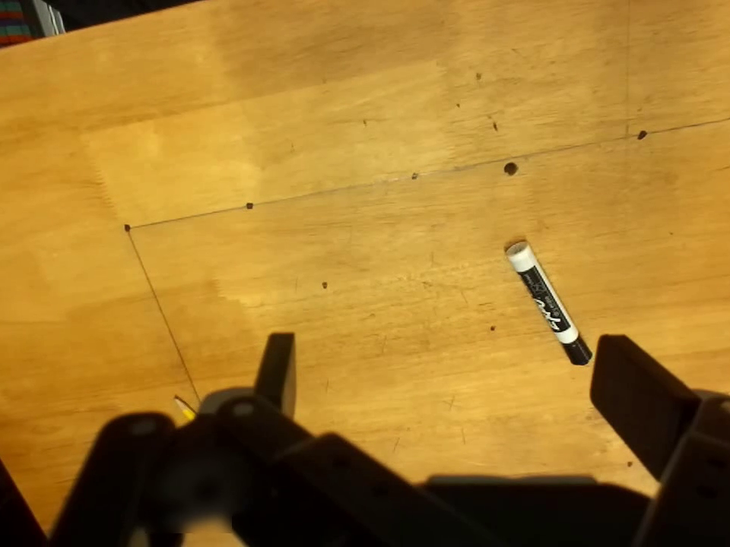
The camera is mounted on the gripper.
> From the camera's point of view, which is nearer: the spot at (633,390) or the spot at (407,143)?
Comparing how far the spot at (633,390) and the spot at (407,143) are from the camera, the nearer is the spot at (633,390).
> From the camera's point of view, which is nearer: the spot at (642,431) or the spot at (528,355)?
Comparing how far the spot at (642,431) and the spot at (528,355) are from the camera, the nearer is the spot at (642,431).
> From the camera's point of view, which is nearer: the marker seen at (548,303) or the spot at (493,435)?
Comparing how far the marker seen at (548,303) and the spot at (493,435) are from the camera, the nearer is the marker seen at (548,303).
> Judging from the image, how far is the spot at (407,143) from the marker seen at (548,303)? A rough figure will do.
The spot at (407,143) and the marker seen at (548,303) are 0.16 m apart.
